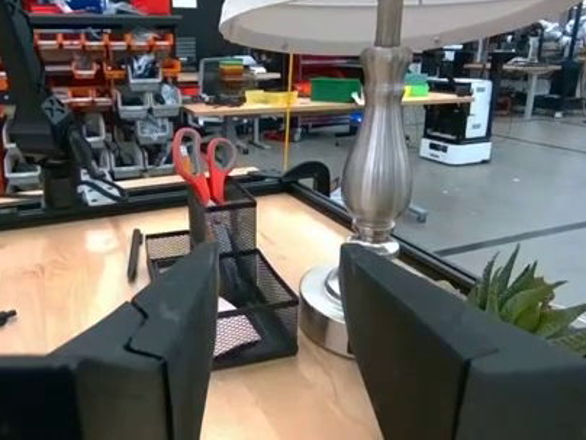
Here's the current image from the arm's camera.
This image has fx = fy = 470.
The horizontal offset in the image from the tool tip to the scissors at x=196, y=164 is 0.052 meters left.
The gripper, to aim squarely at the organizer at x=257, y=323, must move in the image down.
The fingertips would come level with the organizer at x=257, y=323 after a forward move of 0.218 meters.
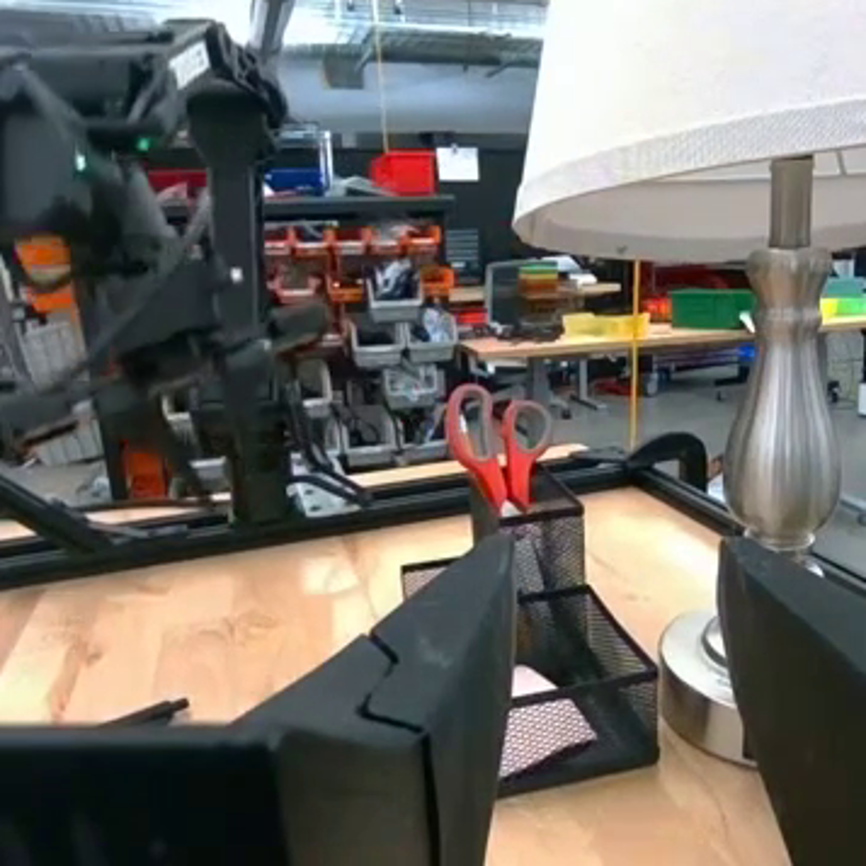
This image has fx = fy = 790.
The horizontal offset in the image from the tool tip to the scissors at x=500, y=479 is 0.037 meters left.
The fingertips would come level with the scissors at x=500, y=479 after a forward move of 0.386 meters.
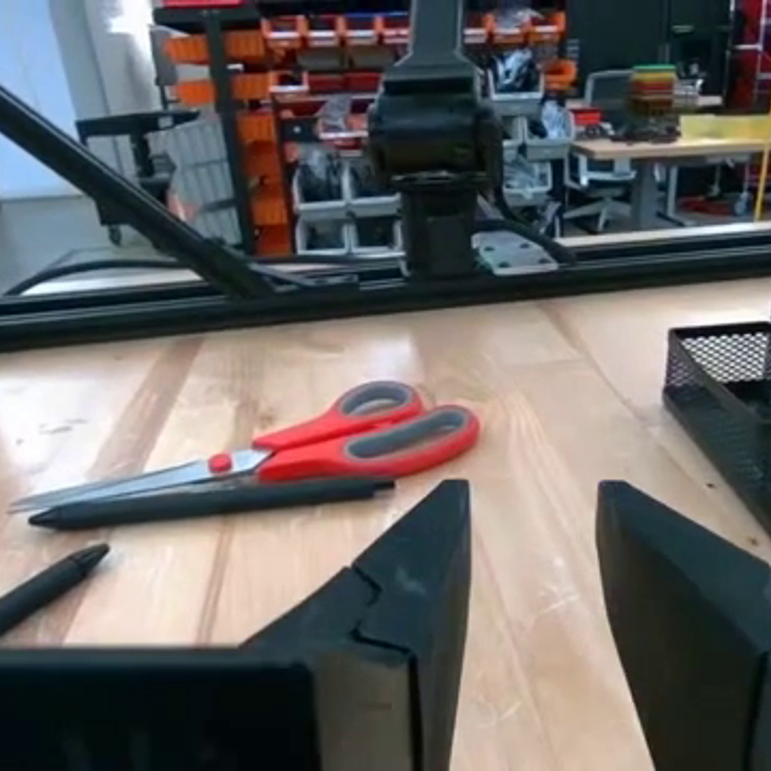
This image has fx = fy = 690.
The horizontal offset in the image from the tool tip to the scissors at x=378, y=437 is 0.050 meters left.
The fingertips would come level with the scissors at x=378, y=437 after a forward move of 0.189 meters.
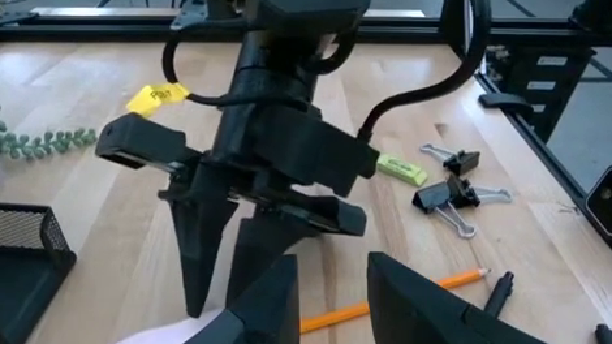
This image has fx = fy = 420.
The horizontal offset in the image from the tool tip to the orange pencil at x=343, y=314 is 0.025 meters right.
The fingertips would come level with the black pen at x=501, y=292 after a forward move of 0.153 meters.
